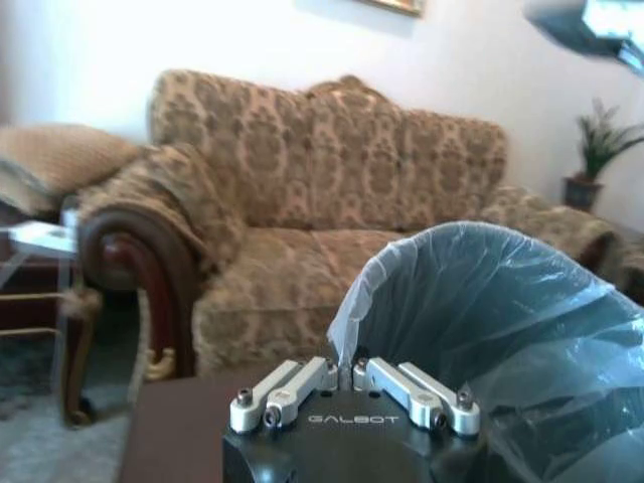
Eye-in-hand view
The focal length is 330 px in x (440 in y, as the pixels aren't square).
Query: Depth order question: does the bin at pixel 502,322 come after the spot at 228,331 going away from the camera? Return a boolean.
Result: False
